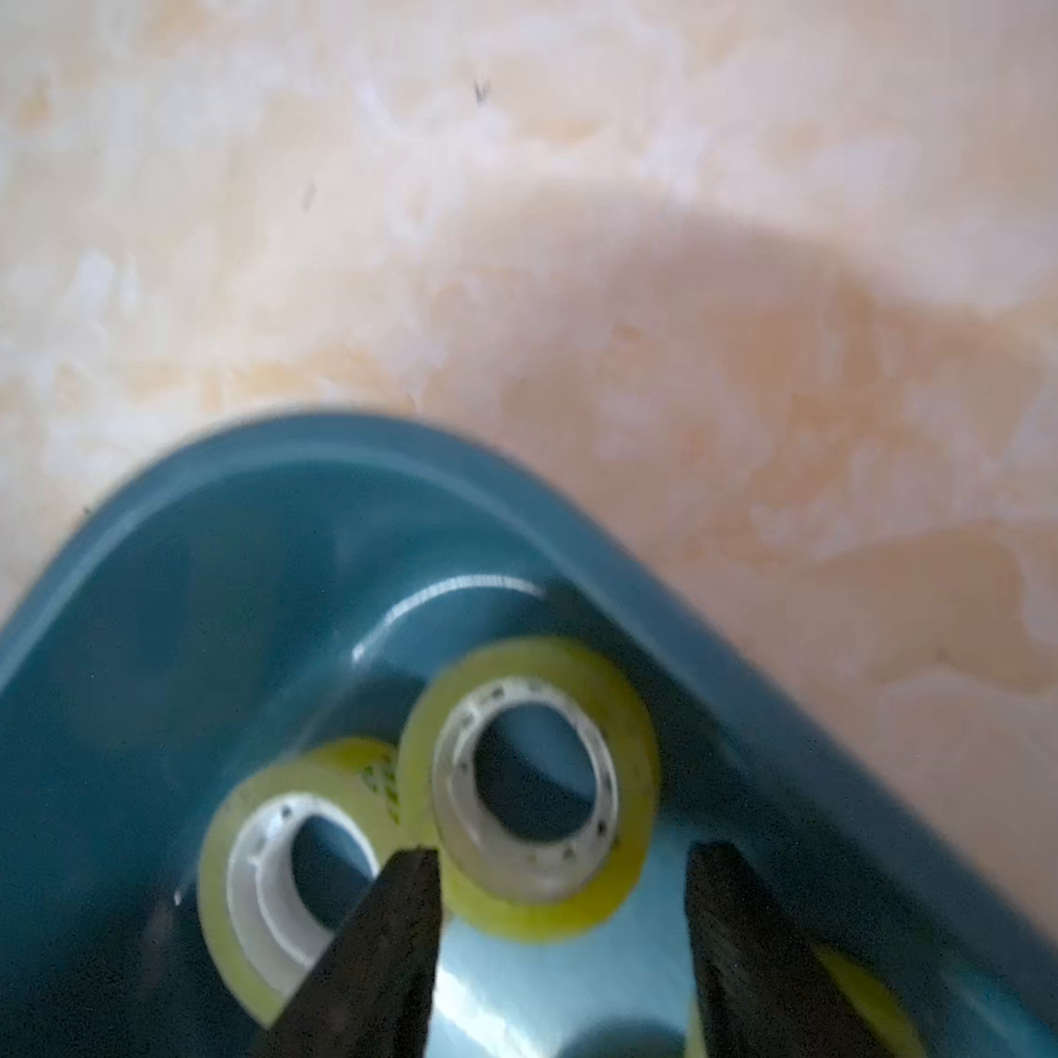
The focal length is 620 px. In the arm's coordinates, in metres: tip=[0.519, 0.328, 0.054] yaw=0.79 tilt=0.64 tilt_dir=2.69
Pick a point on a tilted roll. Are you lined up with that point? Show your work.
Tilted roll: at (533, 774)
Where the gripper would land if it went straight down: (571, 867)
Gap right in the image ≈ -0.009 m
Gap up in the image ≈ 0.012 m
Image right, in the arm's axes = (cos(yaw), sin(yaw)) = (cos(0.79), sin(0.79)) = (0.704, 0.710)
Image up, in the arm's axes = (-sin(yaw), cos(yaw)) = (-0.710, 0.704)
Move = gap right * image right + gap up * image up = -0.009 * (0.704, 0.710) + 0.012 * (-0.710, 0.704) = (-0.015, 0.002) m
New position = tip + move = (0.519, 0.328) + (-0.015, 0.002) = (0.504, 0.330) m
Length of the move = sqrt((-0.015)^2 + 0.002^2) = 0.015 m
Lined up (within 0.02 m)? 0.015 < 0.02, so yes
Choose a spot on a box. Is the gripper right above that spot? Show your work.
Box: at (46, 629)
Where the gripper would land if it went straight down: (571, 867)
Gap right in the image ≈ -0.060 m
Gap up in the image ≈ 0.038 m
Image right, in the arm's axes = (cos(yaw), sin(yaw)) = (cos(0.79), sin(0.79)) = (0.704, 0.710)
Image up, in the arm's axes = (-sin(yaw), cos(yaw)) = (-0.710, 0.704)
Move = gap right * image right + gap up * image up = -0.060 * (0.704, 0.710) + 0.038 * (-0.710, 0.704) = (-0.069, -0.016) m
New position = tip + move = (0.519, 0.328) + (-0.069, -0.016) = (0.450, 0.312) m
Length of the move = sqrt((-0.069)^2 + (-0.016)^2) = 0.071 m
Lined up (within 0.02 m)? 0.071 >= 0.02, so no
